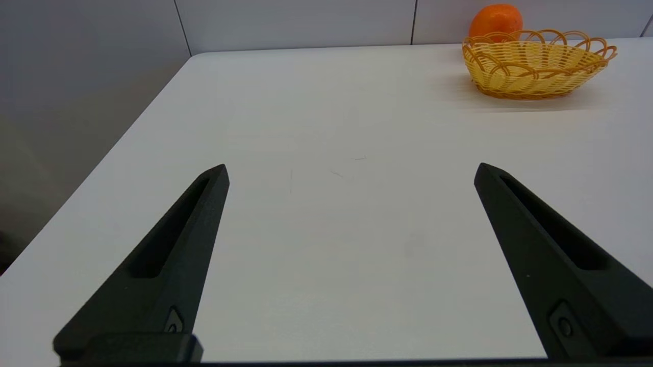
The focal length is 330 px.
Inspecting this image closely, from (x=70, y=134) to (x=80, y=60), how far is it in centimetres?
19.4

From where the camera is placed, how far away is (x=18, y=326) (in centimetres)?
21.1

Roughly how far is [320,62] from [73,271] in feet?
1.432

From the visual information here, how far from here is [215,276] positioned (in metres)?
0.234

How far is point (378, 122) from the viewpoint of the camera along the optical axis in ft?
1.276

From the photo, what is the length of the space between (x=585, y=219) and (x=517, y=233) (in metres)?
0.224

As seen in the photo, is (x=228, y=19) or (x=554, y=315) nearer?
(x=554, y=315)

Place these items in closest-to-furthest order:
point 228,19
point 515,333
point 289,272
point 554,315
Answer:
point 554,315 < point 515,333 < point 289,272 < point 228,19

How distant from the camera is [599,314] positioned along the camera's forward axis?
0.065m

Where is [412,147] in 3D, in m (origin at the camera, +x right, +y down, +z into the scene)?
(0.085, -0.043, 0.348)

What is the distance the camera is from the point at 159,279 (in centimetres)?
7.2

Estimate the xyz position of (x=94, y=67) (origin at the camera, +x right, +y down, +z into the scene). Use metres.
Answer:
(-0.451, -0.229, 0.619)

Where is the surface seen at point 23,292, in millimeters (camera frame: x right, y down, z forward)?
(-217, 73, 230)

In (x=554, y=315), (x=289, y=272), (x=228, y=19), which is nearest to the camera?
(x=554, y=315)

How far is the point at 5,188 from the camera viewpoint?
82.8 centimetres

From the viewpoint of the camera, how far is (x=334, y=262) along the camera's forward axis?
240mm

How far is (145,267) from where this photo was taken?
78mm

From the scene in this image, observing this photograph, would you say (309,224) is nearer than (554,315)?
No

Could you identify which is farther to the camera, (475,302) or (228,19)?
(228,19)

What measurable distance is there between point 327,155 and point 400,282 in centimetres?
16.0

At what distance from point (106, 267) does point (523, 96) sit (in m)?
0.479

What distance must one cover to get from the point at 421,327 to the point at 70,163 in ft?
2.940

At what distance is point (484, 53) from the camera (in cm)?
43.8
